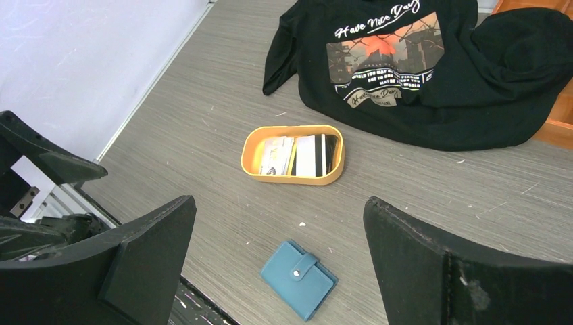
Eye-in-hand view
[INFO] the card holder width (real): 10.6 centimeters
[INFO] the card holder depth: 44.8 centimeters
